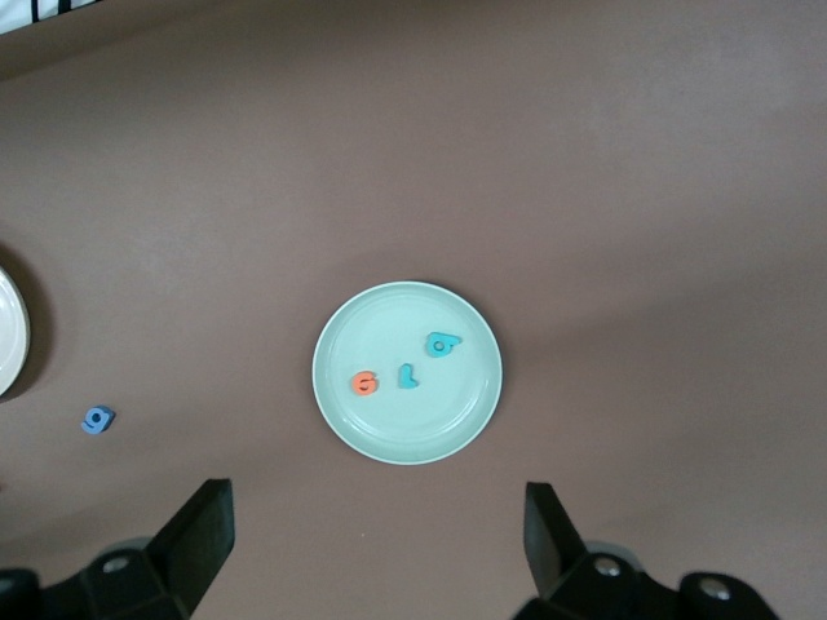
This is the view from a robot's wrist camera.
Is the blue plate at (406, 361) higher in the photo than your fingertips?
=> Yes.
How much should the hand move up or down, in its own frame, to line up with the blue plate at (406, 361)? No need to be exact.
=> Go 4 cm down.
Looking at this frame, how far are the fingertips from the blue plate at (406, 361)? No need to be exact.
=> Around 38 cm to the blue plate at (406, 361).
